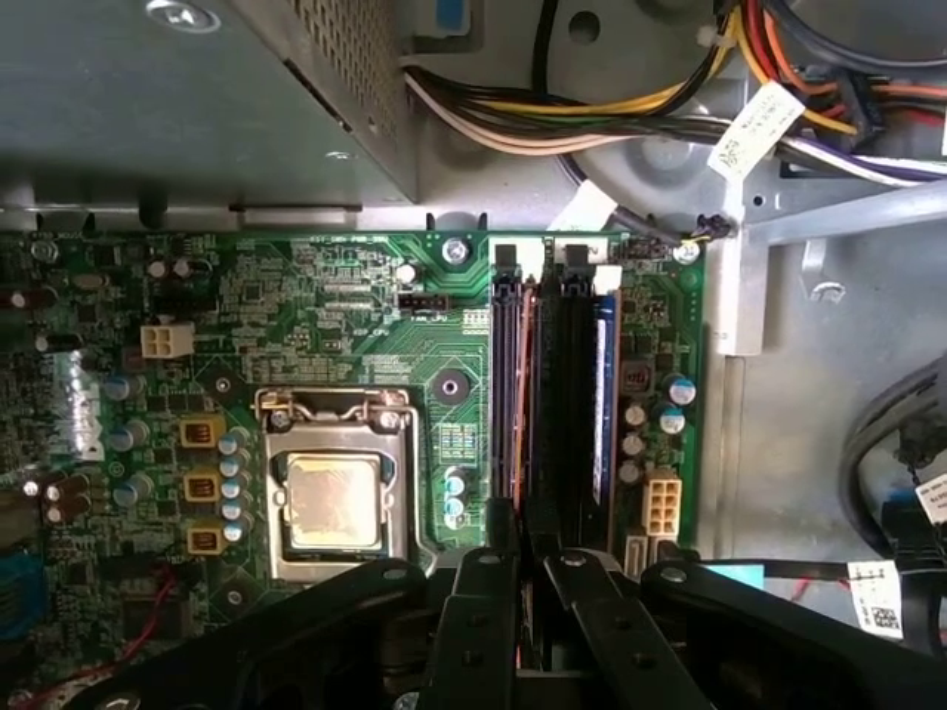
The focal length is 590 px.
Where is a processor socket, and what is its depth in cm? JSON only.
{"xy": [333, 488], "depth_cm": 19.0}
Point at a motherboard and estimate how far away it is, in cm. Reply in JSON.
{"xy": [244, 414], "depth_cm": 19.2}
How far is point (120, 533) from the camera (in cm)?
19.9
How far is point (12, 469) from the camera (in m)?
0.197
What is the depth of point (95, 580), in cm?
20.2
